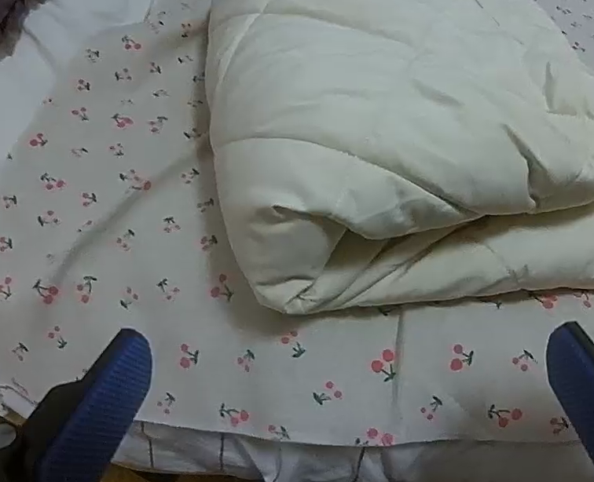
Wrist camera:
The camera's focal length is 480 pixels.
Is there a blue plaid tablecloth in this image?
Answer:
No.
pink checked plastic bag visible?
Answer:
No.
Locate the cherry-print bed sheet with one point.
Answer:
270,379
